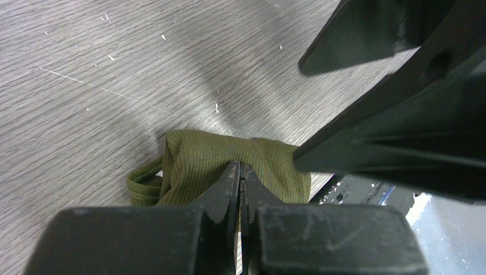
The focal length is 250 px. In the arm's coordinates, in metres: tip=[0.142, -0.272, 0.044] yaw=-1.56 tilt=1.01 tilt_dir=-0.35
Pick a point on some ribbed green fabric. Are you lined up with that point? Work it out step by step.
Ribbed green fabric: at (198, 156)
Going straight down, the gripper lands at: (217, 165)
Gap right in the picture ~ -0.028 m
Gap up in the picture ~ 0.007 m
Picture right, in the arm's axes = (cos(yaw), sin(yaw)) = (cos(-1.56), sin(-1.56)) = (0.011, -1.000)
Picture up, in the arm's axes = (-sin(yaw), cos(yaw)) = (1.000, 0.011)
Move = gap right * picture right + gap up * picture up = -0.028 * (0.011, -1.000) + 0.007 * (1.000, 0.011) = (0.007, 0.028) m
Goal = tip + move = (0.142, -0.272) + (0.007, 0.028) = (0.149, -0.244) m
Distance to move = sqrt(0.007**2 + 0.028**2) = 0.029 m
Lined up (within 0.02 m)? 0.029 >= 0.02, so no
